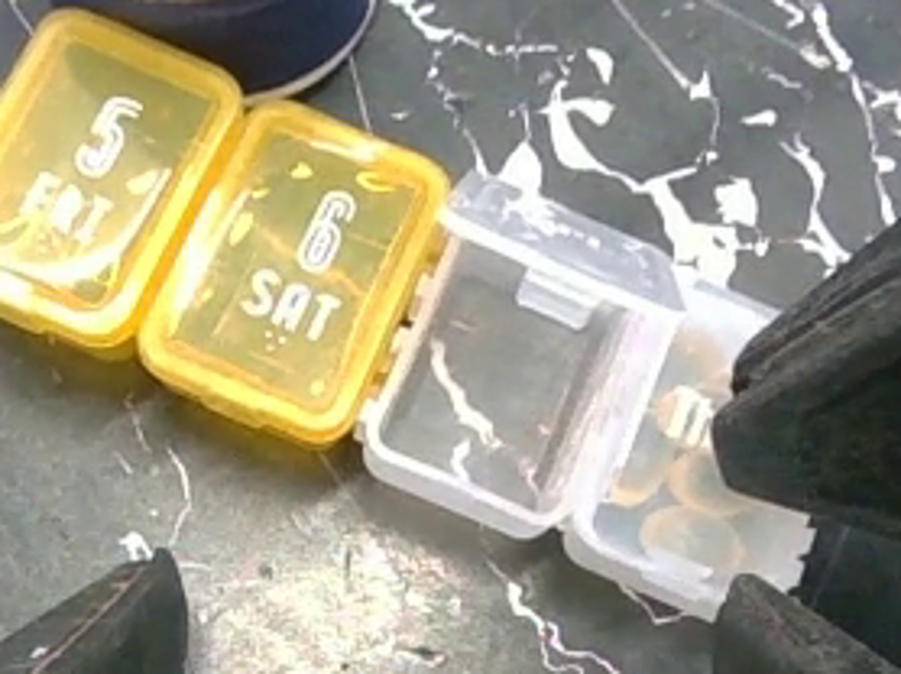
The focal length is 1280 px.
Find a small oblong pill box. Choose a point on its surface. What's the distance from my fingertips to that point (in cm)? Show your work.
Where the fingertips would meet: at (440, 608), depth ~ 14.9 cm
Small oblong pill box: at (59, 218), depth ~ 15.6 cm
Ahead = object depth - fingertip depth = 15.6 - 14.9 = 0.7 cm
Right of the fingertips ~ -4.7 cm
Down from the fingertips ~ -4.7 cm
Straight-line distance = sqrt(ahead**2 + right**2 + down**2) = sqrt(0.7**2 + (-4.7)**2 + (-4.7)**2) = 6.7 cm
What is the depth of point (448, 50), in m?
0.196
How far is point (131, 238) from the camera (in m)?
0.157
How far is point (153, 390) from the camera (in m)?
0.177
